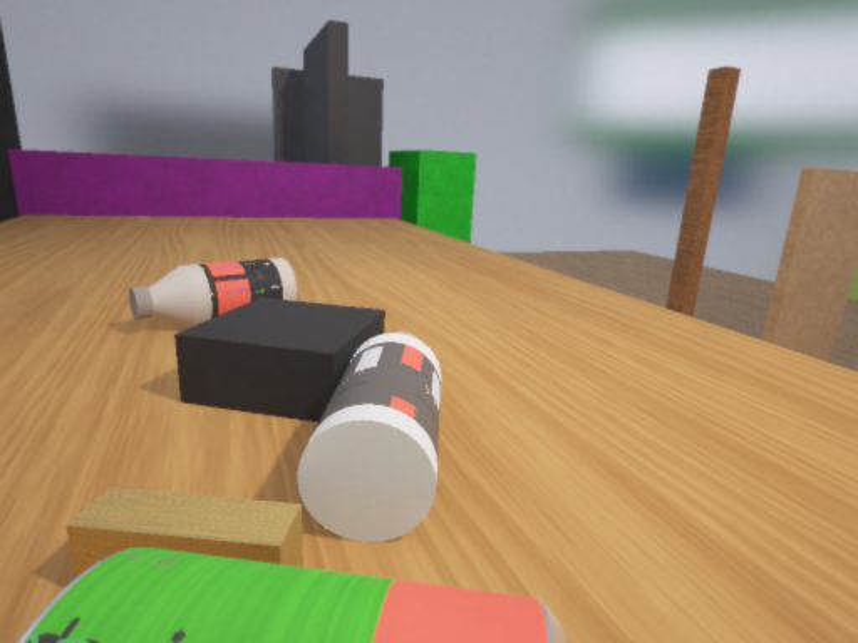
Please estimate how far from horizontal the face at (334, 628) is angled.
1°
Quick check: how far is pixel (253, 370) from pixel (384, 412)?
14.8 cm
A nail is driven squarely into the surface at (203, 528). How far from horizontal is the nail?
88°
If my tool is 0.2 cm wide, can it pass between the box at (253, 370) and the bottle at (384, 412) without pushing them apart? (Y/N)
Y
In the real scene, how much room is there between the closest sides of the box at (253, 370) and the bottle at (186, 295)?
7.3 cm
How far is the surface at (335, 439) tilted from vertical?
0°
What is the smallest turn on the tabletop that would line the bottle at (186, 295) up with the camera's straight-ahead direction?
48°
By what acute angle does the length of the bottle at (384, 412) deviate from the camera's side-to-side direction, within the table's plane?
88°
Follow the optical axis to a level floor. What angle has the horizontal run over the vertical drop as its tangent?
74°
